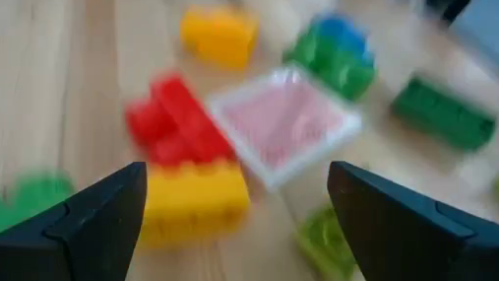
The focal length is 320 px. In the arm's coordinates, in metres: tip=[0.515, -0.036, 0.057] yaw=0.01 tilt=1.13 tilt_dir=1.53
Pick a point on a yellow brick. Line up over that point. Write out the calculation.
Yellow brick: at (193, 199)
Spot straight below the gripper: (220, 254)
Error right in the image ≈ -0.015 m
Error up in the image ≈ 0.010 m
Image right, in the arm's axes = (cos(yaw), sin(yaw)) = (cos(0.01), sin(0.01)) = (1.000, 0.010)
Image up, in the arm's axes = (-sin(yaw), cos(yaw)) = (-0.010, 1.000)
Move = error right * image right + error up * image up = -0.015 * (1.000, 0.010) + 0.010 * (-0.010, 1.000) = (-0.015, 0.010) m
New position = tip + move = (0.515, -0.036) + (-0.015, 0.010) = (0.500, -0.026) m
Distance to move = sqrt((-0.015)^2 + 0.010^2) = 0.018 m
Lined up to begin with (within 0.02 m)? 0.018 < 0.02, so yes
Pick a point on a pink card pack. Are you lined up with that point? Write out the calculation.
Pink card pack: at (282, 123)
Spot straight below the gripper: (220, 254)
Error right in the image ≈ 0.037 m
Error up in the image ≈ 0.073 m
Image right, in the arm's axes = (cos(yaw), sin(yaw)) = (cos(0.01), sin(0.01)) = (1.000, 0.010)
Image up, in the arm's axes = (-sin(yaw), cos(yaw)) = (-0.010, 1.000)
Move = error right * image right + error up * image up = 0.037 * (1.000, 0.010) + 0.073 * (-0.010, 1.000) = (0.036, 0.073) m
New position = tip + move = (0.515, -0.036) + (0.036, 0.073) = (0.551, 0.037) m
Distance to move = sqrt(0.036^2 + 0.073^2) = 0.081 m
Lined up (within 0.02 m)? 0.081 >= 0.02, so no
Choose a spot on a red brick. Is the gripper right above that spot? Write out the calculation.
Red brick: at (174, 123)
Spot straight below the gripper: (220, 254)
Error right in the image ≈ -0.027 m
Error up in the image ≈ 0.053 m
Image right, in the arm's axes = (cos(yaw), sin(yaw)) = (cos(0.01), sin(0.01)) = (1.000, 0.010)
Image up, in the arm's axes = (-sin(yaw), cos(yaw)) = (-0.010, 1.000)
Move = error right * image right + error up * image up = -0.027 * (1.000, 0.010) + 0.053 * (-0.010, 1.000) = (-0.028, 0.053) m
New position = tip + move = (0.515, -0.036) + (-0.028, 0.053) = (0.487, 0.017) m
Distance to move = sqrt((-0.028)^2 + 0.053^2) = 0.060 m
Lined up (within 0.02 m)? 0.060 >= 0.02, so no
